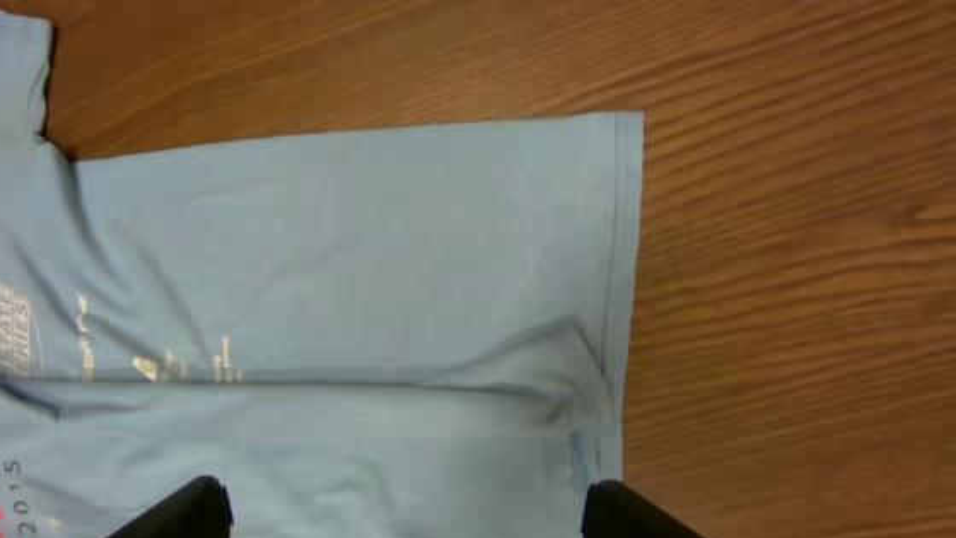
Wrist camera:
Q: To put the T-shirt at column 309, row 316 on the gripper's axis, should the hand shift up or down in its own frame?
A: The gripper should go down.
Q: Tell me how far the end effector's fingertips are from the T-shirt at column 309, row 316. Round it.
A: Estimated at 0.28 metres.
